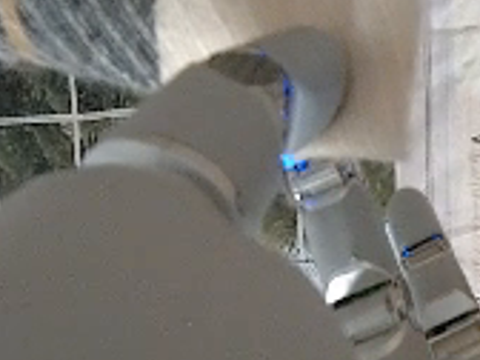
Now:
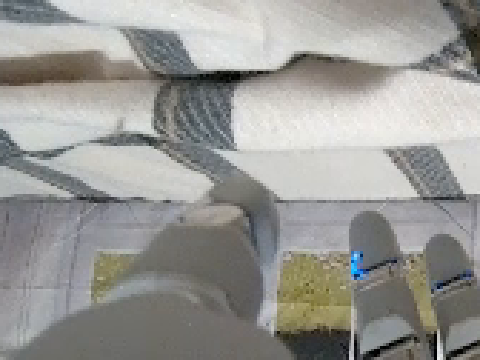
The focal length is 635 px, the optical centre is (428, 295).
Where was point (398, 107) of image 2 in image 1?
out of view
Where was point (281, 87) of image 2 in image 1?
out of view
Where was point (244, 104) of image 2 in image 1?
out of view
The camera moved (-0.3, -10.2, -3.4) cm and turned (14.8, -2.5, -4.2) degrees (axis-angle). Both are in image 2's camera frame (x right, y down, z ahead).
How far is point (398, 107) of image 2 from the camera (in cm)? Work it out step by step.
Same point in image 1: out of view, so can't triangulate
Depth ≈ 28.4 cm
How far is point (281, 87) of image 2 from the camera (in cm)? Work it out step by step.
Same point in image 1: out of view, so can't triangulate
Depth ≈ 28.8 cm
